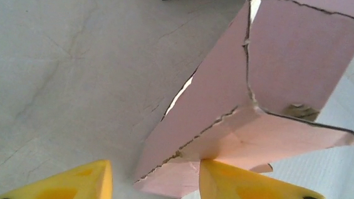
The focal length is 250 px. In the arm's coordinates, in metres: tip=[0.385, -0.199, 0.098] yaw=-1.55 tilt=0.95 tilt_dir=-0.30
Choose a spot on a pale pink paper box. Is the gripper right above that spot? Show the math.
Pale pink paper box: at (283, 55)
Spot straight below the gripper: (107, 181)
Offset right in the image ~ 0.016 m
Offset up in the image ~ 0.028 m
Image right, in the arm's axes = (cos(yaw), sin(yaw)) = (cos(-1.55), sin(-1.55)) = (0.021, -1.000)
Image up, in the arm's axes = (-sin(yaw), cos(yaw)) = (1.000, 0.021)
Move = offset right * image right + offset up * image up = 0.016 * (0.021, -1.000) + 0.028 * (1.000, 0.021) = (0.028, -0.015) m
Goal = tip + move = (0.385, -0.199) + (0.028, -0.015) = (0.413, -0.214) m
Length of the move = sqrt(0.028**2 + (-0.015)**2) = 0.032 m
Lined up (within 0.02 m)? 0.032 >= 0.02, so no
